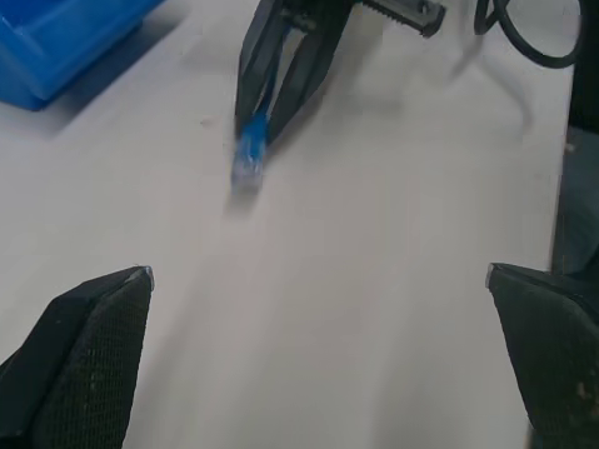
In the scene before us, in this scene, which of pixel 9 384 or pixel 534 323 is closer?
pixel 9 384

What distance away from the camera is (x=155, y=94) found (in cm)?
26.5

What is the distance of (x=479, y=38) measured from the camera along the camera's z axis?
314 millimetres

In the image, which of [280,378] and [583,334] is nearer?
[583,334]

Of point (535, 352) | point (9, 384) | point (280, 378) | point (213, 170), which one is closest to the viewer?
point (9, 384)

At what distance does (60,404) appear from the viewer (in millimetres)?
61

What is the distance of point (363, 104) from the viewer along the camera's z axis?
266 millimetres

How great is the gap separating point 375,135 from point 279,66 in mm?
59

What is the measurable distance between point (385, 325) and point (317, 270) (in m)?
0.034

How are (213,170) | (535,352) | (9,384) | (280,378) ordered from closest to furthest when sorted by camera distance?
1. (9,384)
2. (535,352)
3. (280,378)
4. (213,170)

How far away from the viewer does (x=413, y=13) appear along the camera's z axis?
23.5 cm

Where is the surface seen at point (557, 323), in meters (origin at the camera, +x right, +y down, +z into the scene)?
(0.041, 0.016, 0.080)

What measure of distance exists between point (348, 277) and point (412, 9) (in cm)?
13.3

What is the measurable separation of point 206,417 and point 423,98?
0.664 feet

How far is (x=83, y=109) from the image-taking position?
254 millimetres

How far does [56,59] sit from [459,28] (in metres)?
0.240

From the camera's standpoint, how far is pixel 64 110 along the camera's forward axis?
25.2cm

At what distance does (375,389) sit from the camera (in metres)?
0.164

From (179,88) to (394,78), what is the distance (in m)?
0.121

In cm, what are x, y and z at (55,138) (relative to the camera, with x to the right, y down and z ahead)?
(-12.1, -4.3, 24.0)

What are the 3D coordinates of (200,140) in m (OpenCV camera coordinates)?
(-0.049, -0.041, 0.241)

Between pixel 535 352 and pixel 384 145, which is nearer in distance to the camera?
pixel 535 352

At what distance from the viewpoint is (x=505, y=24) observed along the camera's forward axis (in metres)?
0.272
